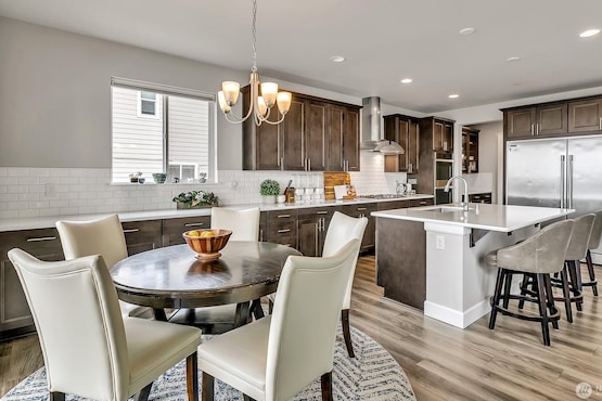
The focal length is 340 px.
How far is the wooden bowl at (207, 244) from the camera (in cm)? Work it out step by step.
Endpoints: (183, 236), (232, 233)
Actual size ~ 29.8 cm
Size in the image = sqrt((232 - 183)**2 + (236 - 233)**2) = 49 px
Depth = focal length * actual size / size in the image = 340 * 29.8 / 49 = 206.8 cm
